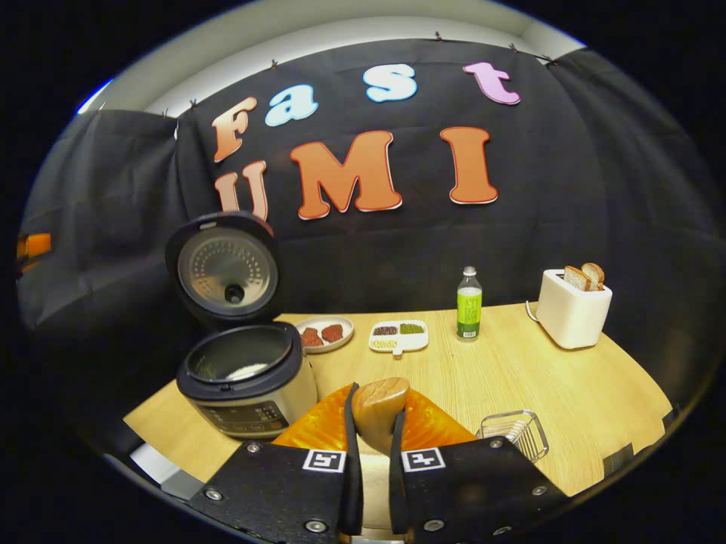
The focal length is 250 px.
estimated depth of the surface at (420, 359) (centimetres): 51.3
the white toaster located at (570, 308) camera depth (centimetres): 36.3
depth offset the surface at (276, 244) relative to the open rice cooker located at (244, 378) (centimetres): 11.9
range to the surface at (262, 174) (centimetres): 80.5
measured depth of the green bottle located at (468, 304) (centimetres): 52.0
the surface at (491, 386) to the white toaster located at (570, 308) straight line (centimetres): 25.1
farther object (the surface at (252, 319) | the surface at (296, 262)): surface at (296, 262)
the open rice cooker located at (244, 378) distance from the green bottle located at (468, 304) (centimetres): 48.5
